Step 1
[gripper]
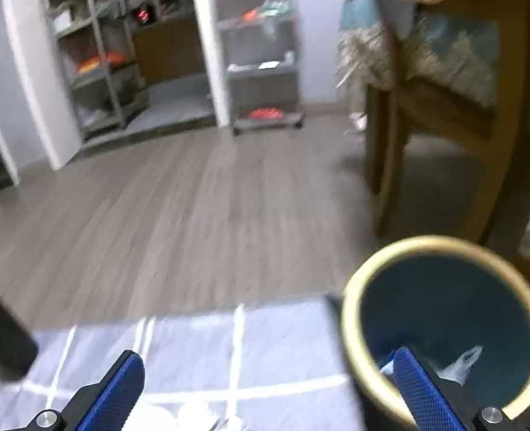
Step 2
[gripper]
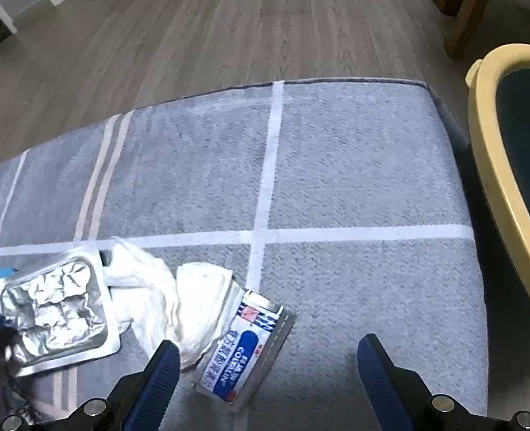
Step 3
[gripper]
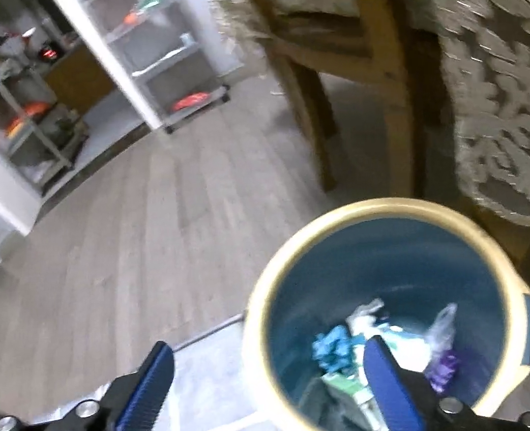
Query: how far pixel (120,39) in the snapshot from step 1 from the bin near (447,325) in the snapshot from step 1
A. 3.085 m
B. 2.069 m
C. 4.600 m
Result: A. 3.085 m
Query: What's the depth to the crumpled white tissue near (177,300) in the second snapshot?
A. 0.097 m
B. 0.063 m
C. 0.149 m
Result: C. 0.149 m
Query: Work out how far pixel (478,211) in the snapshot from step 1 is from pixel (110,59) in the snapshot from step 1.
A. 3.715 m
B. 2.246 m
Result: B. 2.246 m
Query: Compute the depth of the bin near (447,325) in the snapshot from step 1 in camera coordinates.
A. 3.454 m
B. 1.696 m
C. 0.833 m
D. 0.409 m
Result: D. 0.409 m
